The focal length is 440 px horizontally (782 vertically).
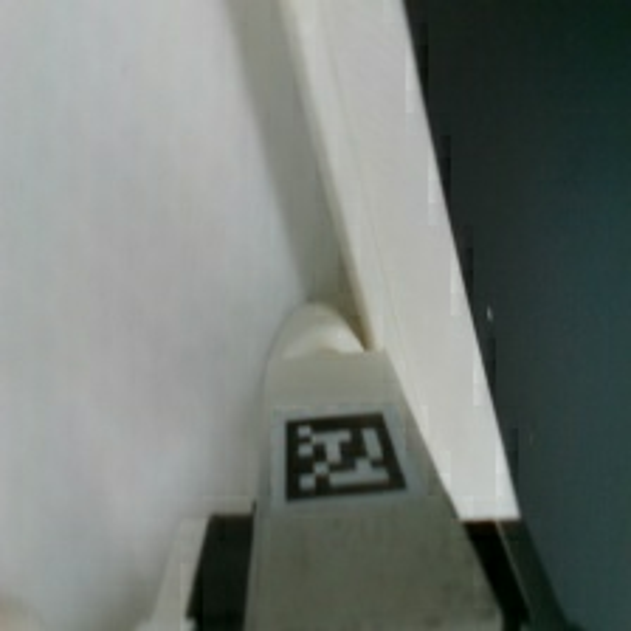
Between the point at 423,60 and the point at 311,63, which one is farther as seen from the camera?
the point at 423,60

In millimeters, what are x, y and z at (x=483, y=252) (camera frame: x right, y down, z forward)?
(59, -12, 160)

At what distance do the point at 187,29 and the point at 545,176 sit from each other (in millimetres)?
127

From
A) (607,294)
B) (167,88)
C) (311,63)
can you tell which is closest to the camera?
(311,63)

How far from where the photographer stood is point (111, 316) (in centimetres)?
14.3

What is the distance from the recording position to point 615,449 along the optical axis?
0.575 feet

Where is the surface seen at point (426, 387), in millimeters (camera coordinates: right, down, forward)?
(31, 13, 130)

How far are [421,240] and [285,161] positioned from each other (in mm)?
48

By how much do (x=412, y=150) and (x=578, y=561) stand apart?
124 mm

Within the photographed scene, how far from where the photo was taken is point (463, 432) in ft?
0.437

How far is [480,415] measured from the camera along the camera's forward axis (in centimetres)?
13.4

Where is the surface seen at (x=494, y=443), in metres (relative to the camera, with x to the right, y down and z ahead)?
(0.053, 0.023, 0.135)

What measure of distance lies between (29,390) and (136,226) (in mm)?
45

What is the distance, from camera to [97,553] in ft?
0.489

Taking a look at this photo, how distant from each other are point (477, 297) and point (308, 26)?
8.4cm

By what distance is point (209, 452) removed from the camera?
0.496 feet

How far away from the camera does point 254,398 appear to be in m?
0.152

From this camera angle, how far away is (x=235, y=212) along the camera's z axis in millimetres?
146

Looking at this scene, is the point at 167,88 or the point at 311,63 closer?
the point at 311,63

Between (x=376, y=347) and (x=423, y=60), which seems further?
(x=423, y=60)

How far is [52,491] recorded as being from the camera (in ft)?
0.477

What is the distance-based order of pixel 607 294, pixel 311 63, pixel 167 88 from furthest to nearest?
1. pixel 607 294
2. pixel 167 88
3. pixel 311 63
